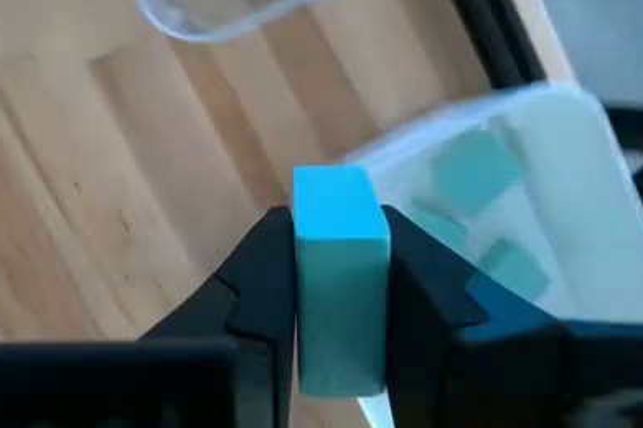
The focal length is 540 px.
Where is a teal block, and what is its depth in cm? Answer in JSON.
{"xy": [338, 216], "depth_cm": 8.8}
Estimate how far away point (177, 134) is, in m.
0.278
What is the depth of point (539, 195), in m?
0.284
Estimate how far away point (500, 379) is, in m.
0.047
